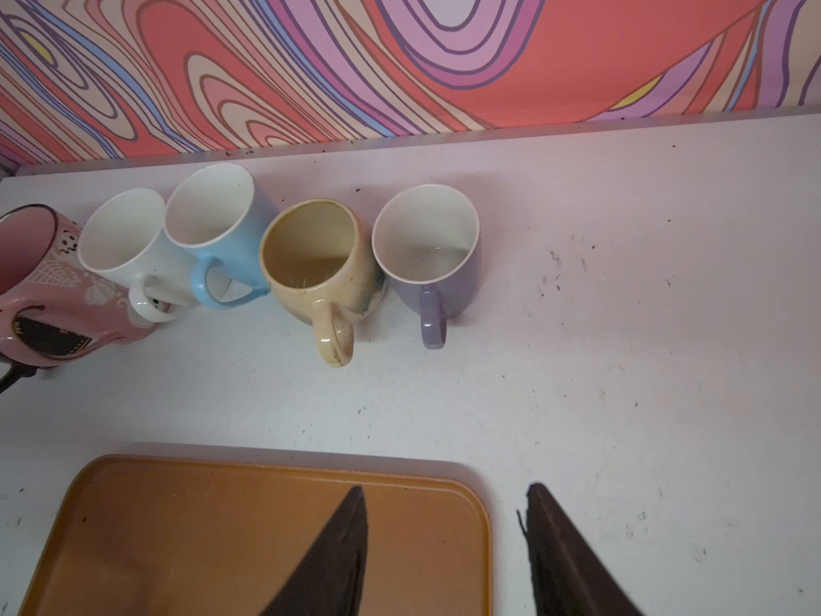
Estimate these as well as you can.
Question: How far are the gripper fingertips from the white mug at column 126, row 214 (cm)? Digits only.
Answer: 38.9

